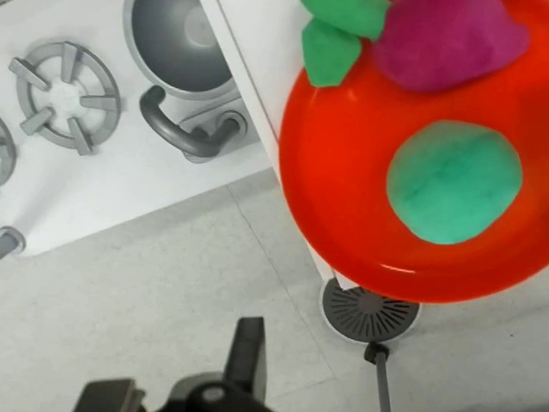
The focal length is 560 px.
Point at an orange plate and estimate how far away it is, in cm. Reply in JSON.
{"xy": [545, 100], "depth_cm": 30.1}
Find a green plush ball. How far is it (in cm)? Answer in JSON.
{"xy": [457, 170], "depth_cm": 26.8}
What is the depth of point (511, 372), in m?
1.314
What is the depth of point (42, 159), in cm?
77.0
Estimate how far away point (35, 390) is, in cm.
158.7
